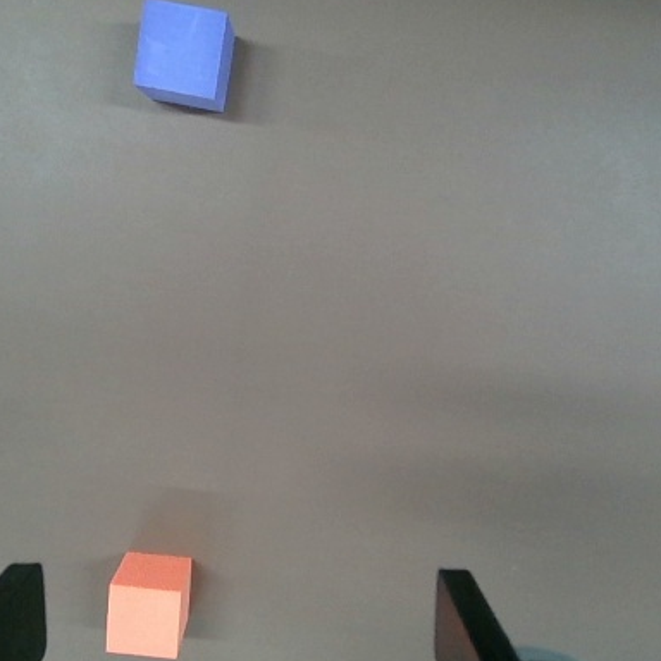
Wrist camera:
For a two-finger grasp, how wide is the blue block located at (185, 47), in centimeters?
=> It's about 6.6 cm across.
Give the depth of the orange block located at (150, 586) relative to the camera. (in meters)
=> 0.555 m or so.
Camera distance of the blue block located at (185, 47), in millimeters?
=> That's 469 mm.
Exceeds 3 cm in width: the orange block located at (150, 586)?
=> Yes.
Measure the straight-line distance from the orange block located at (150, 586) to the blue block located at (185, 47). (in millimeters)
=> My estimate is 424 mm.
